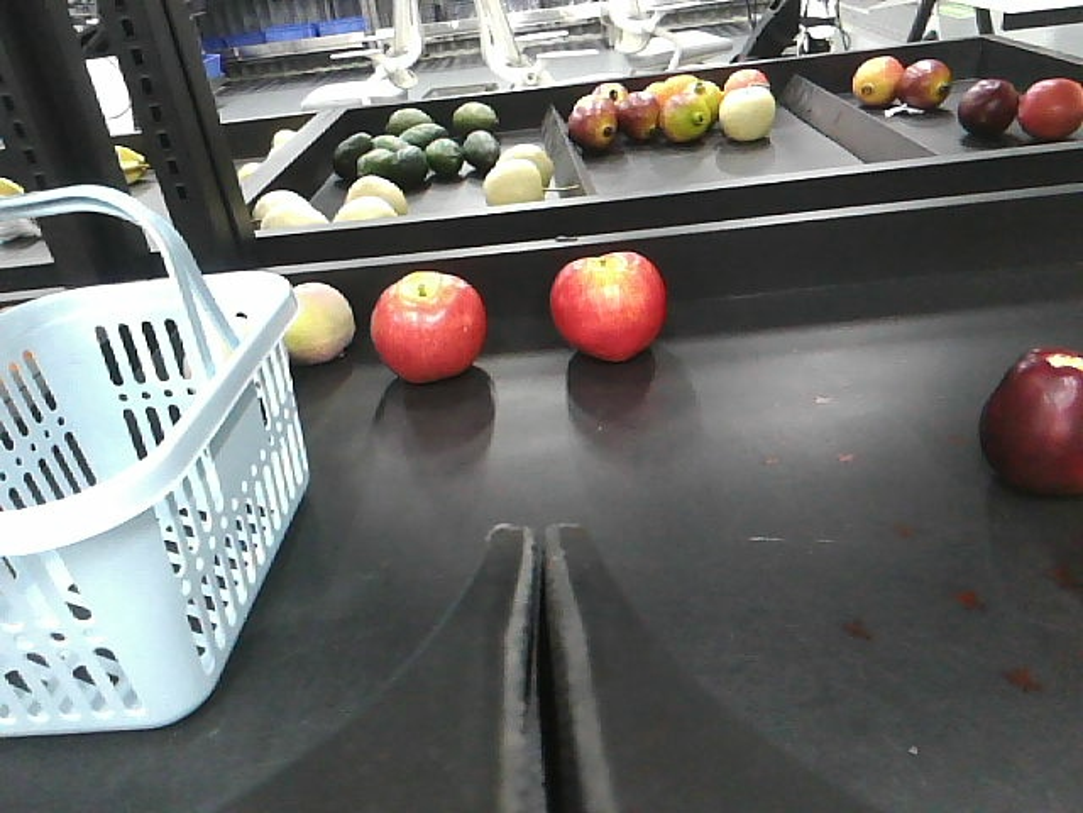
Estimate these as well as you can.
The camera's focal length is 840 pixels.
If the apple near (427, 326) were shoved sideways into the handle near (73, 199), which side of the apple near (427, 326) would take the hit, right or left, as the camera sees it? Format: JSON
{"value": "left"}
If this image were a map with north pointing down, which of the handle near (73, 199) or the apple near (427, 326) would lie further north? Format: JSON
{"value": "the apple"}
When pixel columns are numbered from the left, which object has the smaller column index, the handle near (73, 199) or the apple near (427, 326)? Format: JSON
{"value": "the handle"}
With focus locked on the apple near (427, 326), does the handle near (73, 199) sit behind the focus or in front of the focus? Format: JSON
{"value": "in front of the focus"}
